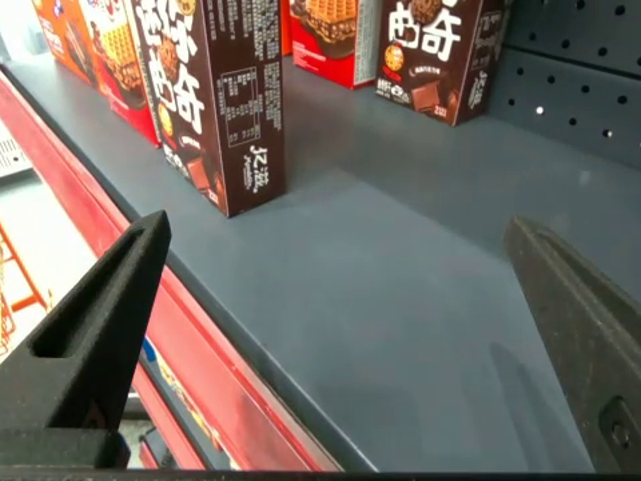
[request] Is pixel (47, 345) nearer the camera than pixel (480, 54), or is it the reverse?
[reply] Pixel (47, 345)
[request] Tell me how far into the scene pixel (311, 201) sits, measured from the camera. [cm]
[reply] Approx. 28.6 cm
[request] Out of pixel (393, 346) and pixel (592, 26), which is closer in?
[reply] Pixel (393, 346)
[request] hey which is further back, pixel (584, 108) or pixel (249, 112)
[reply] Pixel (584, 108)
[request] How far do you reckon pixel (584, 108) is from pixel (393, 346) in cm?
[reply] Approx. 25.9 cm
